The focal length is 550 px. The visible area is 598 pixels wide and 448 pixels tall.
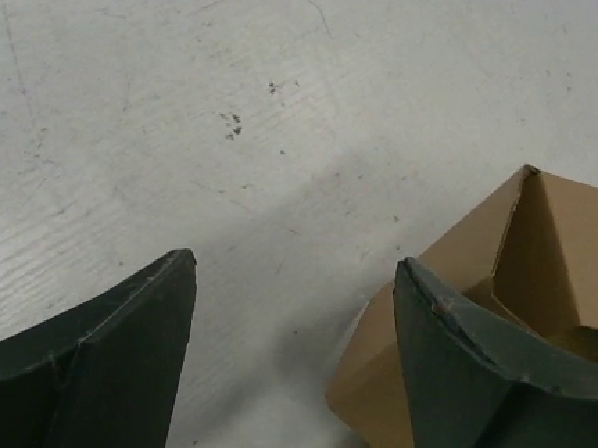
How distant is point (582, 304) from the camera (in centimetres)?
13.5

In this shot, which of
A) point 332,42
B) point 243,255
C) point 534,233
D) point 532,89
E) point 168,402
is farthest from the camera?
point 532,89

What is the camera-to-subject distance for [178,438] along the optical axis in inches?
7.48

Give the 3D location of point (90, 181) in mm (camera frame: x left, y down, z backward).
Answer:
(73, -15, -193)

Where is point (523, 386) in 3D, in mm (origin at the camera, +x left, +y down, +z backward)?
(-26, 18, -62)

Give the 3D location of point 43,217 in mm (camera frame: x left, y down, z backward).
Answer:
(86, -2, -185)

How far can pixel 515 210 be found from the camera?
16.0 centimetres

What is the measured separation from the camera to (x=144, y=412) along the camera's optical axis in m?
0.110

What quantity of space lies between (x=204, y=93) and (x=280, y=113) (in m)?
0.033

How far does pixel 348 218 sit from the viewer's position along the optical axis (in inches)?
9.23

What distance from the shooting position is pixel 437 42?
276 mm

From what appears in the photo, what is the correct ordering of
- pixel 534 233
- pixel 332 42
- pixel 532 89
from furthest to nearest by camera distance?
pixel 532 89
pixel 332 42
pixel 534 233

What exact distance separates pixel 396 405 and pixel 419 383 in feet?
0.222

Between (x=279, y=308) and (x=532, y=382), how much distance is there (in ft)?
0.504

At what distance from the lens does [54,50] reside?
19.6 centimetres

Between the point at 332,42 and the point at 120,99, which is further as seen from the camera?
the point at 332,42

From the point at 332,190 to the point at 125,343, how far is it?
0.147 metres

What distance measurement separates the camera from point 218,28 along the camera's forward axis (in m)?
0.225

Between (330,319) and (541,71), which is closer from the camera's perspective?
(330,319)

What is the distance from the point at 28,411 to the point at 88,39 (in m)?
0.170

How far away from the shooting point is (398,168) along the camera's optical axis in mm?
251

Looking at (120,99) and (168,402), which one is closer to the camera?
(168,402)

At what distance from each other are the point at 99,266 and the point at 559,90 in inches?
10.55
